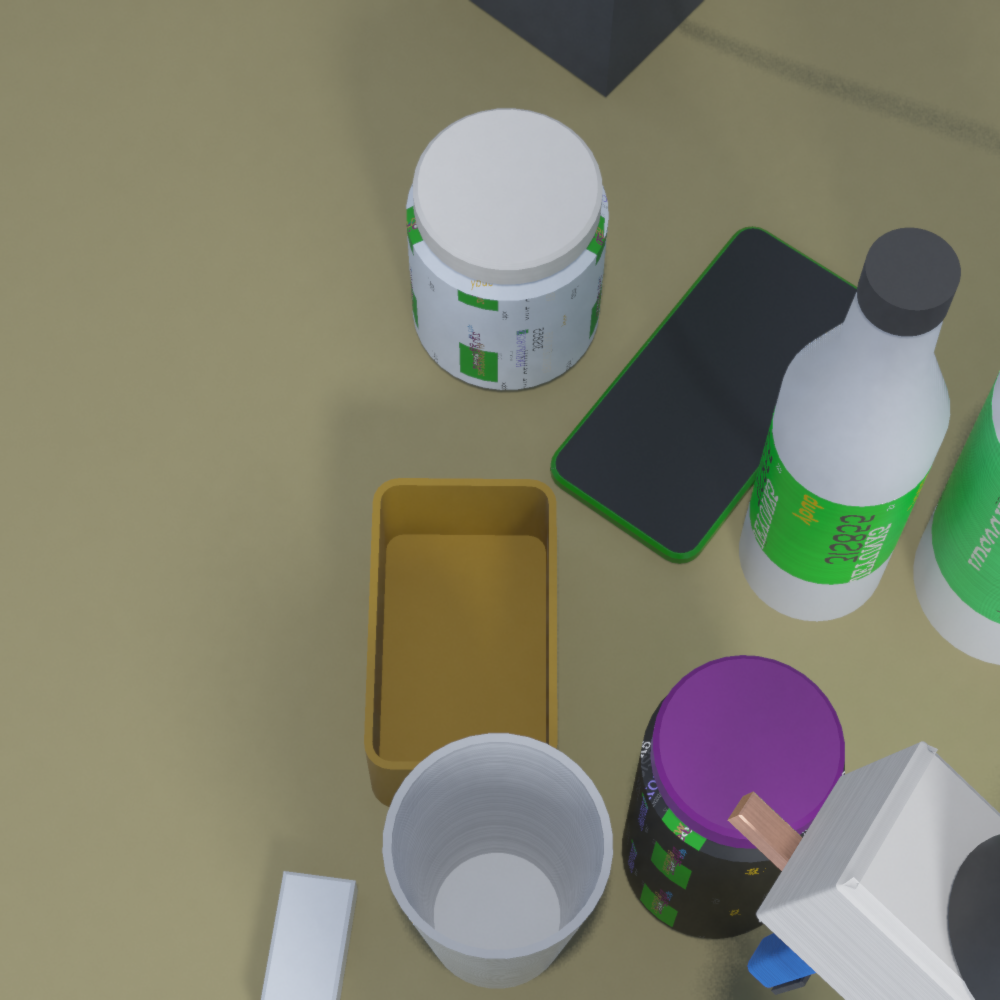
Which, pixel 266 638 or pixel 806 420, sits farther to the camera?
pixel 266 638

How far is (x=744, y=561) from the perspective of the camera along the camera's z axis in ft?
2.83

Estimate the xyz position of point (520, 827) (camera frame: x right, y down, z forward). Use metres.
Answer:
(0.008, 0.122, 0.792)

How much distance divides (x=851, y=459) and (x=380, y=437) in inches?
9.38

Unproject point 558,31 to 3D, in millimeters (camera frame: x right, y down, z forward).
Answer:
(26, -210, 951)

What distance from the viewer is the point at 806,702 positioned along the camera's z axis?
2.297 ft

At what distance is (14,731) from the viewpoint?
842mm

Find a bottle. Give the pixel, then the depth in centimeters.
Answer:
(853, 436), 72.4 centimeters

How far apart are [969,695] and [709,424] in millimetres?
154

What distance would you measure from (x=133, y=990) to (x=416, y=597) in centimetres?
19.0

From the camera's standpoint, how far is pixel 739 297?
915mm

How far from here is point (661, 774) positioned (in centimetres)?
69.1

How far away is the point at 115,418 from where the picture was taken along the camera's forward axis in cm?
89.9

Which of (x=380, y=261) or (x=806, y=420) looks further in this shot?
(x=380, y=261)

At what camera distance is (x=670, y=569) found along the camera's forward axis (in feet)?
2.86

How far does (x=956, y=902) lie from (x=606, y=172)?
518mm

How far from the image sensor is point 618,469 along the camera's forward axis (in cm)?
88.1
